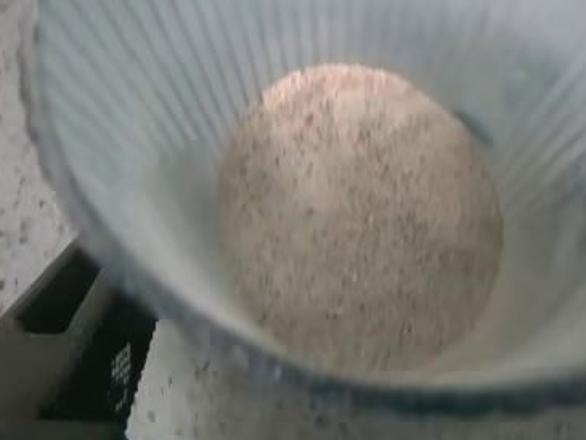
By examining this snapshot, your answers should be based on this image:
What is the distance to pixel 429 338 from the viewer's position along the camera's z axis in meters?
0.143

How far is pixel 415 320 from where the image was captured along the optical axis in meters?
0.146

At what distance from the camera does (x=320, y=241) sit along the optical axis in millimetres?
154

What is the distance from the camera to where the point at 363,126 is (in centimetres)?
16.4

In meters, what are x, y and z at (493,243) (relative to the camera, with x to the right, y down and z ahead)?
(0.060, 0.007, 0.151)

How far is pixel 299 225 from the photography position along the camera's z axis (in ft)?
0.513

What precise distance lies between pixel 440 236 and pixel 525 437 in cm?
5.8

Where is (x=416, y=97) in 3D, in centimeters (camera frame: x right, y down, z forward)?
(4.0, -4.0, 16.5)

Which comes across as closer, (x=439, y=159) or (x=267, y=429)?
(x=267, y=429)

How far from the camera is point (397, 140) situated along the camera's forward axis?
0.534 feet

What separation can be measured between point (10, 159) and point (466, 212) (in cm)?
14.4

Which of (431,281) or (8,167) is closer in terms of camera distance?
(431,281)

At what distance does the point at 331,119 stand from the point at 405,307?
0.063m

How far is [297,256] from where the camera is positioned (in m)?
0.153

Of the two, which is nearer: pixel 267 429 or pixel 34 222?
pixel 267 429

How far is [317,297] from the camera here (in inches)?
5.86

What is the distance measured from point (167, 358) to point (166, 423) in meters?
0.016

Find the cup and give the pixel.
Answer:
(307, 5)
